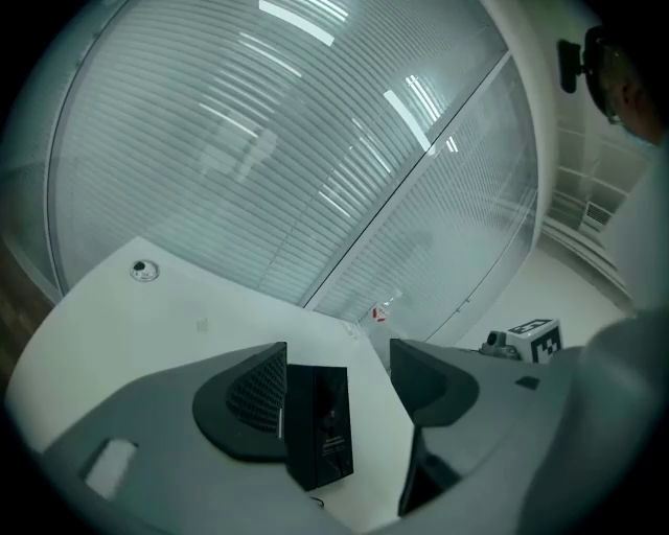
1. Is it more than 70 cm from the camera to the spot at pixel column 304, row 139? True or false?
False.
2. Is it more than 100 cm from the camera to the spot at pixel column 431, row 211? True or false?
False.
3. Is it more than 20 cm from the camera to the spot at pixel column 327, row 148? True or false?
True.
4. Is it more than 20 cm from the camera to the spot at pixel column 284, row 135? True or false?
True.
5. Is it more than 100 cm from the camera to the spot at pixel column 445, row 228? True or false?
False.
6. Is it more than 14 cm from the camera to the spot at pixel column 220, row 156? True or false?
True.
